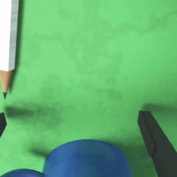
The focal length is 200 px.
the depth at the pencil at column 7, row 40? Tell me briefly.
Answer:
The depth is 11.0 centimetres.
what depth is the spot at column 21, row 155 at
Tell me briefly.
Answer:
Around 17.0 centimetres.
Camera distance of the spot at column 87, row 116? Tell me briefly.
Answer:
It's about 15.1 centimetres away.
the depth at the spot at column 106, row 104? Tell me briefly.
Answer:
14.6 centimetres or so.
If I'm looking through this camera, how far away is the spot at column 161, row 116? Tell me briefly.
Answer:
Roughly 15.4 centimetres from the viewpoint.
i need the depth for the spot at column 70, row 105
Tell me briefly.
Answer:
The camera is 14.5 centimetres from the spot at column 70, row 105.
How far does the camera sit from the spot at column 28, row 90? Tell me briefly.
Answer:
13.8 centimetres from the camera.
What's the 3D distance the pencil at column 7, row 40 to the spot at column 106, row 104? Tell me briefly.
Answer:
7.9 centimetres or so.
